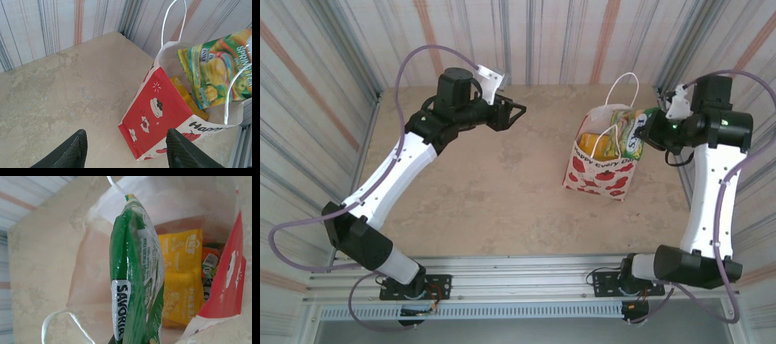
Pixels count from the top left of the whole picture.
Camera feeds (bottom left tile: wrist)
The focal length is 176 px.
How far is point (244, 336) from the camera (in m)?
0.340
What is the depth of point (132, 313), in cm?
7.4
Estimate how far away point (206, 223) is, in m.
0.277
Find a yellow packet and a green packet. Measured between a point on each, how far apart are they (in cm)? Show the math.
Yellow packet: at (181, 278), depth ≈ 25.3 cm
Green packet: at (134, 278), depth ≈ 7.3 cm
Offset in the image plane ≈ 7.6 cm
Depth offset = 25.3 − 7.3 = 18.0 cm
Total distance = √(offset in the image plane² + depth offset²) = √(7.6² + 18.0²) = 19.5 cm
